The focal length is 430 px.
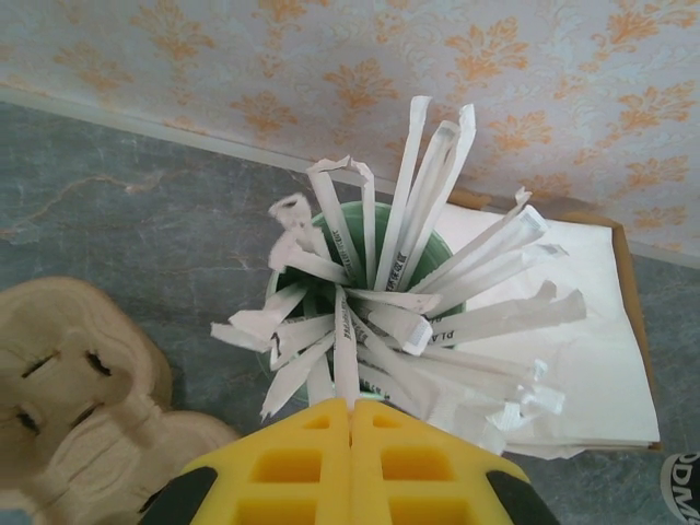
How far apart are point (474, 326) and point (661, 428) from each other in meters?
0.353

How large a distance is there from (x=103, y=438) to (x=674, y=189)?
511mm

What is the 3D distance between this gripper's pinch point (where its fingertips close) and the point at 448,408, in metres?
0.087

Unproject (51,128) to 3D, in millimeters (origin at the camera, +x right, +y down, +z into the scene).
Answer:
(-250, -115, 364)

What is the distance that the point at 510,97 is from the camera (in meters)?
0.331

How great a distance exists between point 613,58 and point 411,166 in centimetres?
18.9

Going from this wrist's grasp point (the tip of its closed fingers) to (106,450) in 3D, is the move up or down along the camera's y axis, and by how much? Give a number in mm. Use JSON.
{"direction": "down", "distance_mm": 59}

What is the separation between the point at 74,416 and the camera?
9.98 inches

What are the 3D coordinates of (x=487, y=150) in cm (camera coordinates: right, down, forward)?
(13.1, -10.4, 39.3)

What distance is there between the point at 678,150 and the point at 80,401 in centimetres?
49.1

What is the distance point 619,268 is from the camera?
41.4 centimetres

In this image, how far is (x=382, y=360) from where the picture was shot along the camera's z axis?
19.6 cm

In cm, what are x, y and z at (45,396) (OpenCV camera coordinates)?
(-17.8, 7.9, 25.4)

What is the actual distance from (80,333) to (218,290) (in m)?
0.114

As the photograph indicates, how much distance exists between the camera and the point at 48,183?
1.145 feet

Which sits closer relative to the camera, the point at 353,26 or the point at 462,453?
the point at 462,453

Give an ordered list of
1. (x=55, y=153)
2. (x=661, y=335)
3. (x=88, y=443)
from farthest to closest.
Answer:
(x=661, y=335) > (x=55, y=153) > (x=88, y=443)

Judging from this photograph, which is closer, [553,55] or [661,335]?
[553,55]

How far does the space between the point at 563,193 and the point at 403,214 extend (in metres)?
0.291

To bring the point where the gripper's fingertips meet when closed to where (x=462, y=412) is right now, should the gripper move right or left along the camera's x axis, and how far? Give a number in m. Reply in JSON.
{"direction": "right", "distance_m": 0.044}

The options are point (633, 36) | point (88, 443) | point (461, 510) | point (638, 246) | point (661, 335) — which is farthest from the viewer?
point (638, 246)

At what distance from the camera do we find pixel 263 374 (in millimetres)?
345

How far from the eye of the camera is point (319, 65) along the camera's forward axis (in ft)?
1.057

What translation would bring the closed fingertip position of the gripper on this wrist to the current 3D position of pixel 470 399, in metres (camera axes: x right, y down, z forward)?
(0.048, 0.018, 0.073)

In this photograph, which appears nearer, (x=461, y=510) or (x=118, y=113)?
(x=461, y=510)

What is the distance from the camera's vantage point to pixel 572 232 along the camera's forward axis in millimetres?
417

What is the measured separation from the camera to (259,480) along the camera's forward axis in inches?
2.71
